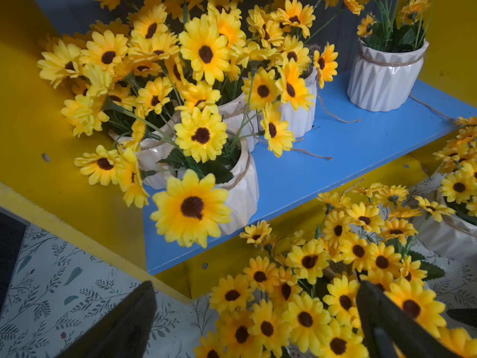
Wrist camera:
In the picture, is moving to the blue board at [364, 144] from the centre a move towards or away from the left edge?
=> away from
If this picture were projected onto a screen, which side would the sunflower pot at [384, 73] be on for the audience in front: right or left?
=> right
